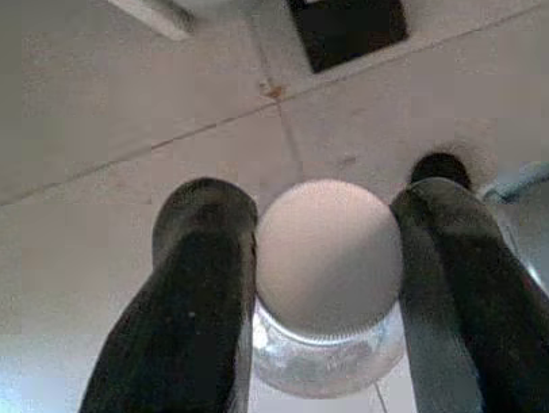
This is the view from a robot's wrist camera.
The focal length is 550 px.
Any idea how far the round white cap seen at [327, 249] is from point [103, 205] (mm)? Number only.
630
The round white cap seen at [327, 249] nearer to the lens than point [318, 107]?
Yes.
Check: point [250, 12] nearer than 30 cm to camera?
No.
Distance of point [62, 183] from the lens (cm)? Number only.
68.7
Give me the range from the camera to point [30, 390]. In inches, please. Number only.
28.8
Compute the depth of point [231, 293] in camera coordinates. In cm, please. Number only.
6.8
